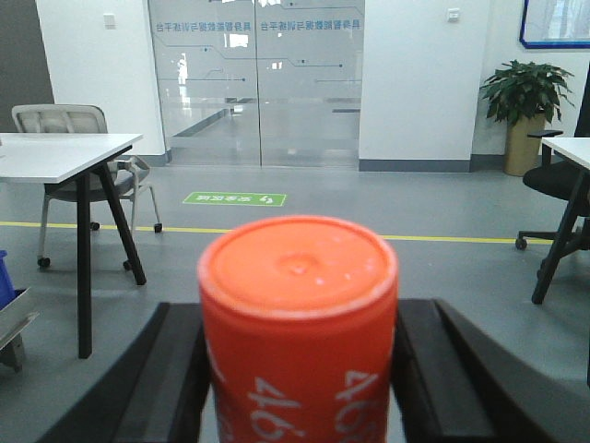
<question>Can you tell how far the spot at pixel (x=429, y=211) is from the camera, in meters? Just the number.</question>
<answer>3.13</answer>
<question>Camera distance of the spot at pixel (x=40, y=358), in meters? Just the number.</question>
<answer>1.76</answer>
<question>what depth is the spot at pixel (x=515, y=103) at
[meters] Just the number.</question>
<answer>3.65</answer>
